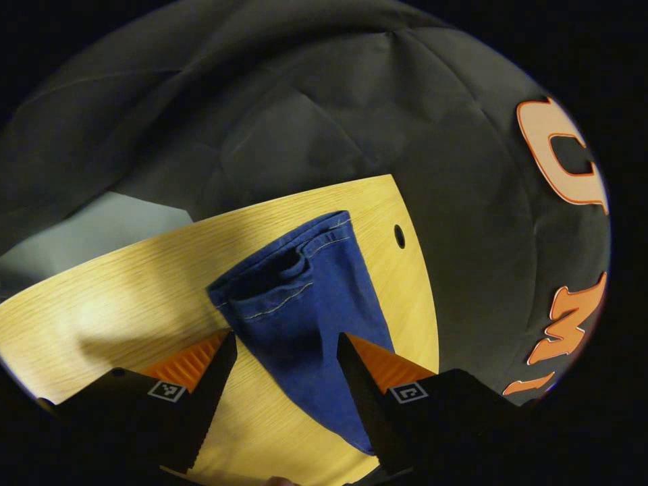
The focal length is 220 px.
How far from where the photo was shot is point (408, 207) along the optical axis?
653mm

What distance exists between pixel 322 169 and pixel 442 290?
67.9cm

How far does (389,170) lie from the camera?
2.027ft

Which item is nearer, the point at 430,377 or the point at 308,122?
the point at 430,377

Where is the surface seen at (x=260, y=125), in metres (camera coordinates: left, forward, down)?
(0.190, 0.590, -0.439)

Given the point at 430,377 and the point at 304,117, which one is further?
the point at 304,117

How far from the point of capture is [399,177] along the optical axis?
0.613 metres

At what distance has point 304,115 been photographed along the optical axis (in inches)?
21.80

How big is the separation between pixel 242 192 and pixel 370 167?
0.535 meters

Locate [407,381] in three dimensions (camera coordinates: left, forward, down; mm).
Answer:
(-44, 78, 73)

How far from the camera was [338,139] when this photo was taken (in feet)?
2.016

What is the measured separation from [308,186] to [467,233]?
59.5cm

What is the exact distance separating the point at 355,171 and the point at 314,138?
18.6 cm

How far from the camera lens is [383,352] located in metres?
0.114

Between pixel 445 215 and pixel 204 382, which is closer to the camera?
pixel 204 382

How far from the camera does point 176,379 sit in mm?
63

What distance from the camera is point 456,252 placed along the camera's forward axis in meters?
0.620
